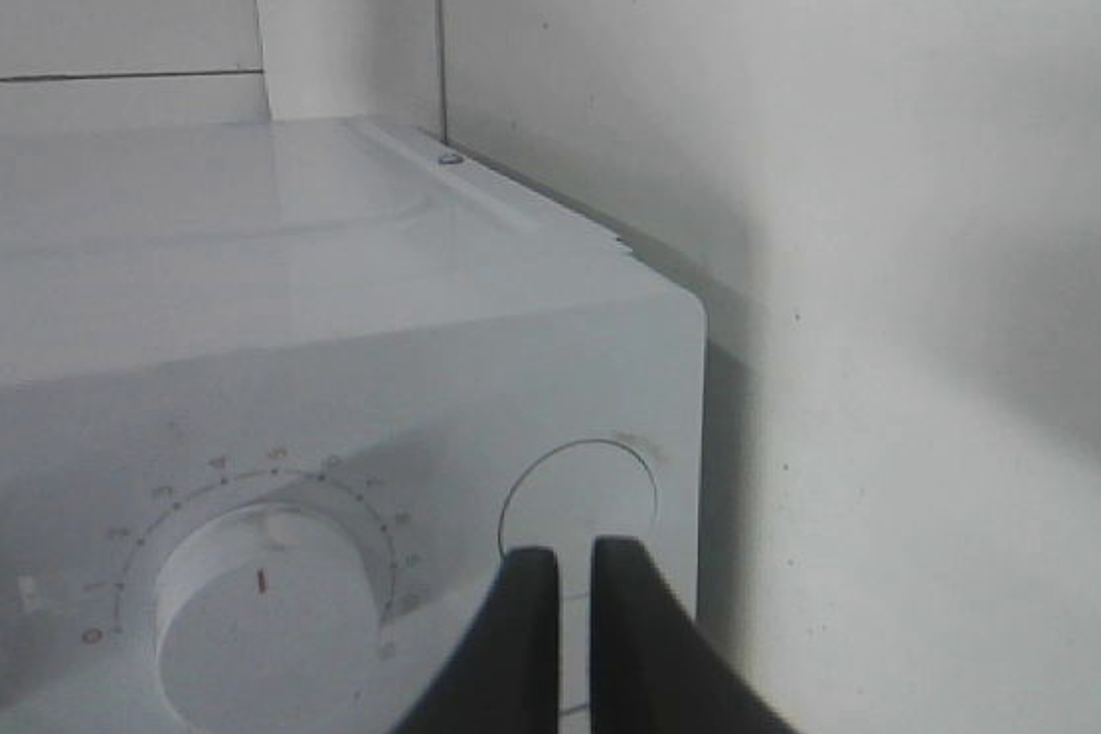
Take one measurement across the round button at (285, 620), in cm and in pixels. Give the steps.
Real span: about 3.5 cm
Edges: (157, 620), (378, 620)
Span in the image = 378 - 157 = 221 px
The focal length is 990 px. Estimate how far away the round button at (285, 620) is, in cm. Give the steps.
Distance = focal length * real span / span in the image = 990 * 3.5 / 221 = 15.7 cm
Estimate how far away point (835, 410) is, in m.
0.19
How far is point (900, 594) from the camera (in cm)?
17.2
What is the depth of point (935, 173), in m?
0.16
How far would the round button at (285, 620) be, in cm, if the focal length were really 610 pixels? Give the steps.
Distance = focal length * real span / span in the image = 610 * 3.5 / 221 = 9.7 cm
